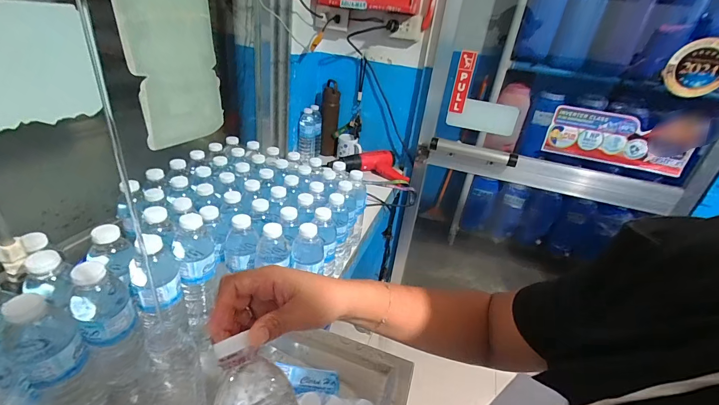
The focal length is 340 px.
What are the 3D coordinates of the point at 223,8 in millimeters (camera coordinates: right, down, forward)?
(-471, -668, 1159)

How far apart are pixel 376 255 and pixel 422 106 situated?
0.68 meters

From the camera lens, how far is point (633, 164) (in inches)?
42.12

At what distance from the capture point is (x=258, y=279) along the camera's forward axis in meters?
0.29

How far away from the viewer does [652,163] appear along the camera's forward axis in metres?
1.05

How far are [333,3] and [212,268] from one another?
2.999 feet

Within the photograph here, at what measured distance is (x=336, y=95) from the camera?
1267 millimetres

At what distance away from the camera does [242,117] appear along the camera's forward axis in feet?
4.21

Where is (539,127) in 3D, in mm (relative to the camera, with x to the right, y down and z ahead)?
(972, -404, 1815)

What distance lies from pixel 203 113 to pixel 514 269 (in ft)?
6.73

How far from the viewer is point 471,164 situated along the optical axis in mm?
1194

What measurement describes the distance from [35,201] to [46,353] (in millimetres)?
321

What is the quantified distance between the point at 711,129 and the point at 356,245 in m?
1.10

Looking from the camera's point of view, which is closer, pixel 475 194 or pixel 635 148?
pixel 635 148

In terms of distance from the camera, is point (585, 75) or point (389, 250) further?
point (585, 75)

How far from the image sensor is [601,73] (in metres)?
2.09

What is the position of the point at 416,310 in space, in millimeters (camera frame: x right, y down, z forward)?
(64, 121, 377)

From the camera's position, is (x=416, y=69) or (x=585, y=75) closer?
(x=416, y=69)

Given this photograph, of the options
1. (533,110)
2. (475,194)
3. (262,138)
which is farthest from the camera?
(475,194)

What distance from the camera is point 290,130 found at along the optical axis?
4.064ft

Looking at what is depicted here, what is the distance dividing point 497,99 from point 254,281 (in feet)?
6.27

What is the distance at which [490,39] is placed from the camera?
2012 millimetres

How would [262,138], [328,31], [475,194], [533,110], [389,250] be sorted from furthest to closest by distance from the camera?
[475,194], [533,110], [389,250], [262,138], [328,31]
